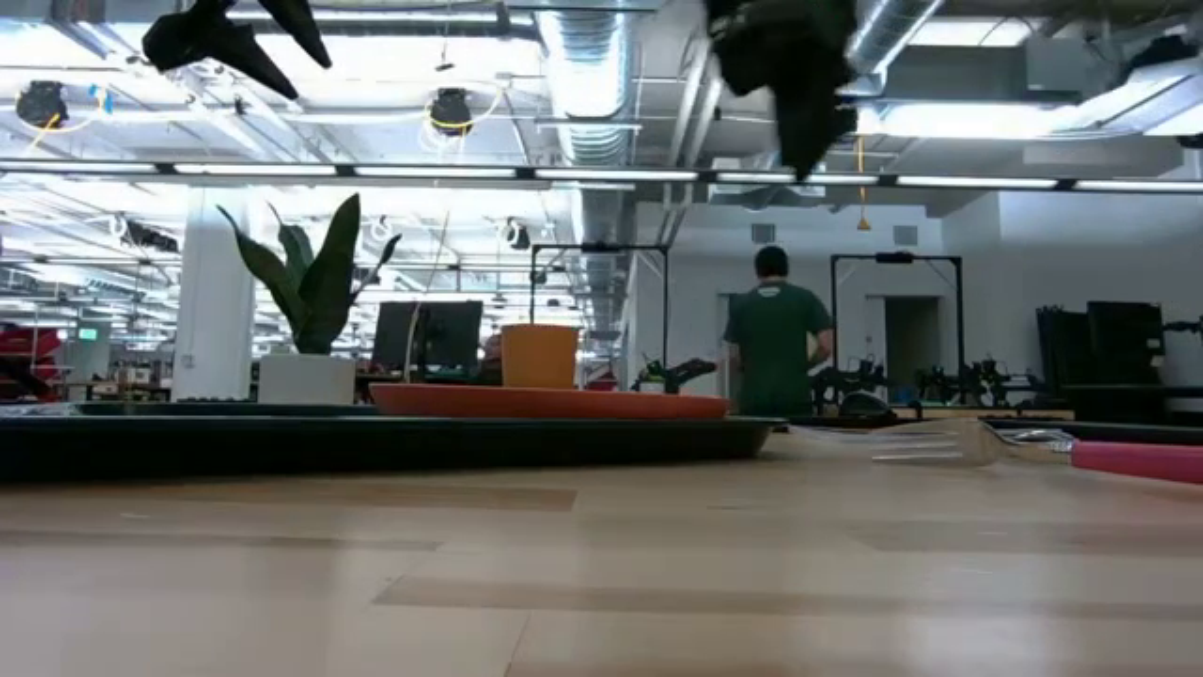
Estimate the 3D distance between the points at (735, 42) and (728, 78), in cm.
3.8
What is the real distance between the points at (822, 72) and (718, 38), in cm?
10.0
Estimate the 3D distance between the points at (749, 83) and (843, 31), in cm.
9.0
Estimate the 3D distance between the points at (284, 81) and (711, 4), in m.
0.384
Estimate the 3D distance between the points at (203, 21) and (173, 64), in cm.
5.7
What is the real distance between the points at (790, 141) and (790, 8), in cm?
9.4
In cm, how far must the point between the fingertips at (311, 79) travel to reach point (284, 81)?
2.4
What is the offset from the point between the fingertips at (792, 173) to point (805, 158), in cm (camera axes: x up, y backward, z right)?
1.8, -1.9, 1.7
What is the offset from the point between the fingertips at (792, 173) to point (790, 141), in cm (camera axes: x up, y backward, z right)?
1.8, 2.6, -0.9
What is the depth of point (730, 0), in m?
0.545
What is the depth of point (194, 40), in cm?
50.2
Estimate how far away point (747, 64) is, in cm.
52.8
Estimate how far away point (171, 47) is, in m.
0.498
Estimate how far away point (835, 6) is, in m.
0.485
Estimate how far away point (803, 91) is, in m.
0.474
